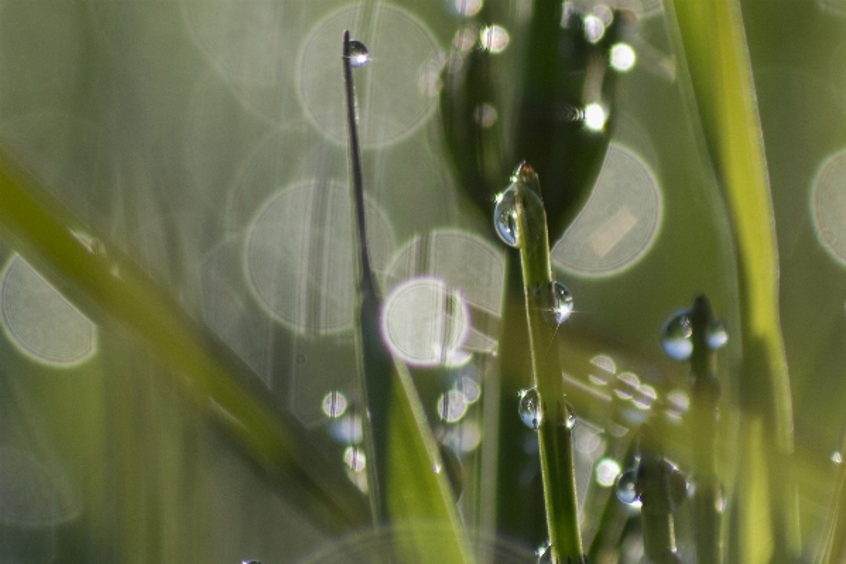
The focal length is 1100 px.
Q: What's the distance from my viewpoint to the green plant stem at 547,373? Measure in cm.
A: 4cm
